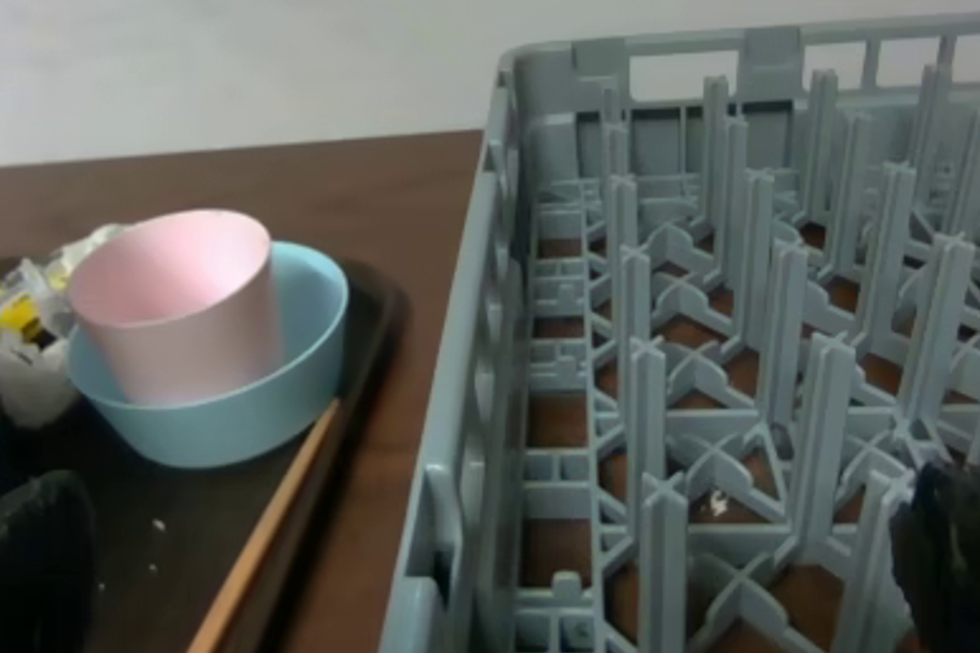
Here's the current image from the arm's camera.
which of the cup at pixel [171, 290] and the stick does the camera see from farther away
The cup.
